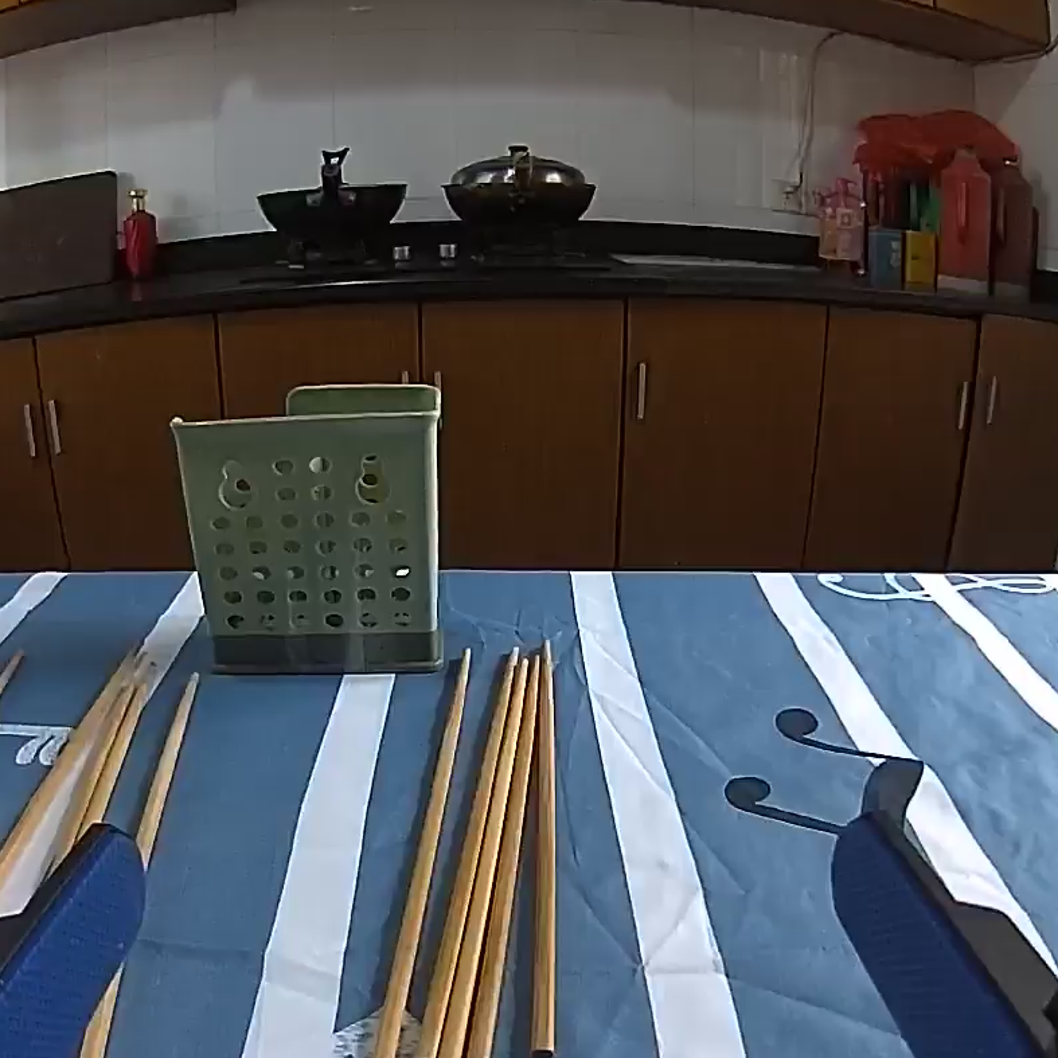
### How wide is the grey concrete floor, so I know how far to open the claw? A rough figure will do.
The camera can't see the grey concrete floor from here.

### For a two-finger grasp, how wide is the perforated green plastic holder? A rough figure will do.
13cm

